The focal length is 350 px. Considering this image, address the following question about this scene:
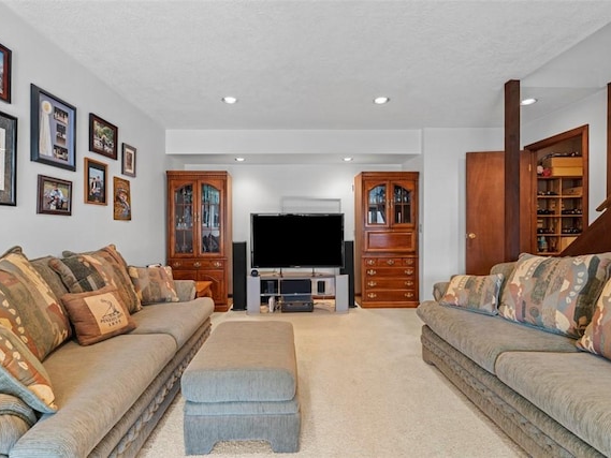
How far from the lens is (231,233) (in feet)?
16.2

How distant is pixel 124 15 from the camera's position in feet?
6.84

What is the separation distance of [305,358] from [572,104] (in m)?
3.91

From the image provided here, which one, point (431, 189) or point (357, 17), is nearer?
point (357, 17)

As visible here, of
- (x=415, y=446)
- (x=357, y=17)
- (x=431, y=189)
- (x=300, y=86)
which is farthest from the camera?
(x=431, y=189)

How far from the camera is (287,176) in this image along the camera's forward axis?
18.0 ft

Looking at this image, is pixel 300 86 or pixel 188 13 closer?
pixel 188 13

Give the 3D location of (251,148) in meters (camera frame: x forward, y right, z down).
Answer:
(4.68, -0.72, -1.08)

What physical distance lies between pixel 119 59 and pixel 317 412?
112 inches

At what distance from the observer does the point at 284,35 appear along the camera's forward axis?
2.34 meters

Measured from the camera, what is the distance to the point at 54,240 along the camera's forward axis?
245cm

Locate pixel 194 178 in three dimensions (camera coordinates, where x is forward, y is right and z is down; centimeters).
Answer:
(463, -147, -67)

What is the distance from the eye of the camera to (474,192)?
448 cm

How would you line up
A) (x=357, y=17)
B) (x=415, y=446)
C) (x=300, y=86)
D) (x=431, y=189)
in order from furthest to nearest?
(x=431, y=189) > (x=300, y=86) > (x=357, y=17) > (x=415, y=446)

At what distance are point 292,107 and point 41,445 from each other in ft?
11.3

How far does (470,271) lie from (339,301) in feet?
5.51

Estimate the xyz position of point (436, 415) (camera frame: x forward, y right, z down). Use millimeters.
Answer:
(2075, 759, 1085)

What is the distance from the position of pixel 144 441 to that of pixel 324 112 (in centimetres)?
342

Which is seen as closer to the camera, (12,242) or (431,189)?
(12,242)

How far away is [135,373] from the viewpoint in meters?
1.55

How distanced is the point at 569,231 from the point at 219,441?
5.75m

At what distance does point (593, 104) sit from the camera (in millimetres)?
3668

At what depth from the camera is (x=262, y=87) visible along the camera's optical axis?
321 centimetres
